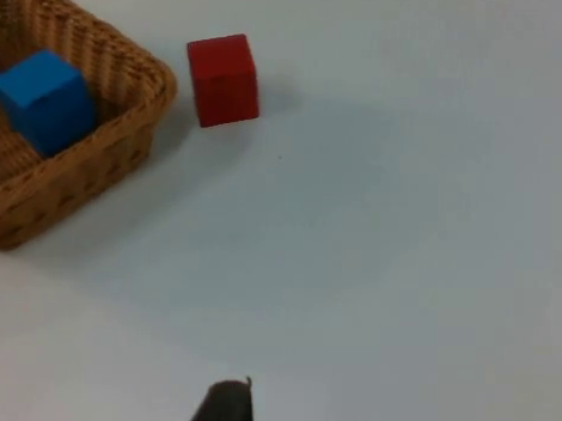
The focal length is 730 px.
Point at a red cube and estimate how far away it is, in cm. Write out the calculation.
Pixel: (223, 77)
Opposite edges: (217, 38), (231, 122)
Size in the image = √((231 − 217)² + (122 − 38)²) = 85 px
True size ≈ 6.6 cm
Distance from the camera = focal length × true size / size in the image = 730 × 6.6 / 85 = 56.7 cm
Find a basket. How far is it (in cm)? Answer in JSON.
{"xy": [47, 207], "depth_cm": 50.2}
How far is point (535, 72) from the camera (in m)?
0.613
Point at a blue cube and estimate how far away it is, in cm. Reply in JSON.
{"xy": [44, 99], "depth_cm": 52.3}
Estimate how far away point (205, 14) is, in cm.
69.1
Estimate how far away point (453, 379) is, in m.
0.430
